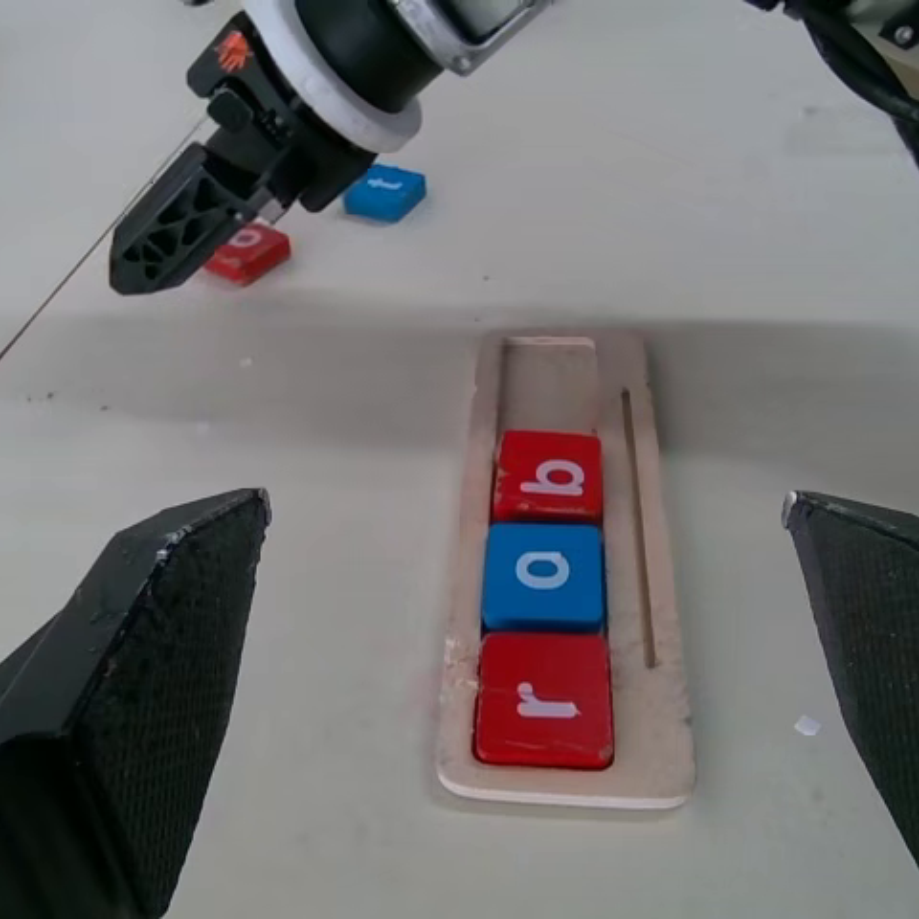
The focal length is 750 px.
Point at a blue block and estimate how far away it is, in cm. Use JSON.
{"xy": [385, 192], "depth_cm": 34.8}
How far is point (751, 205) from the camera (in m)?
0.343
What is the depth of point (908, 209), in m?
0.335
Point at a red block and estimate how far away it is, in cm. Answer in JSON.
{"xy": [251, 251], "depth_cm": 31.7}
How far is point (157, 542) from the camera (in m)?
0.074
